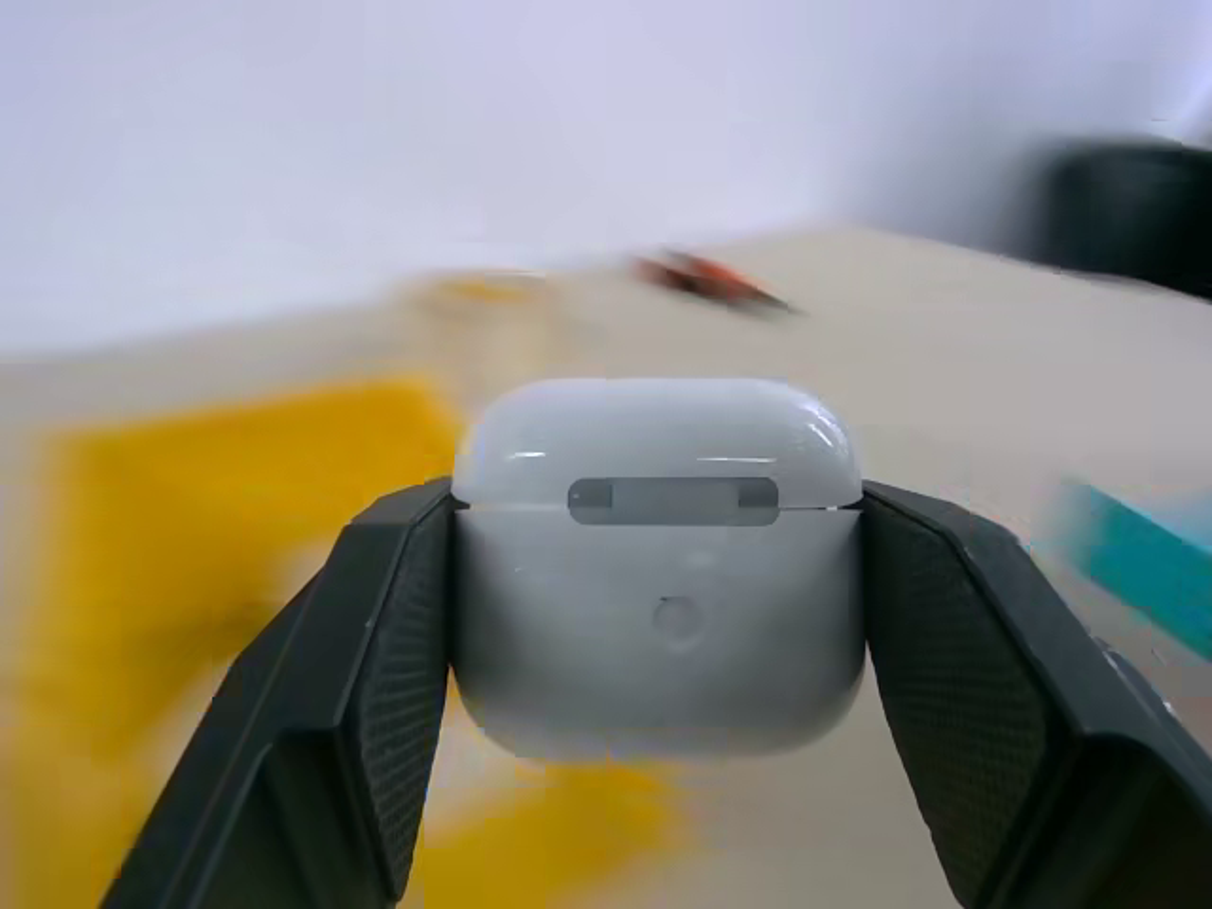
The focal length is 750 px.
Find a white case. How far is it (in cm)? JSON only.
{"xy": [659, 569], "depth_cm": 8.7}
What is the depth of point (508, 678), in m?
0.088
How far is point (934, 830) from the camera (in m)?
0.075
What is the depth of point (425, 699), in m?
0.080
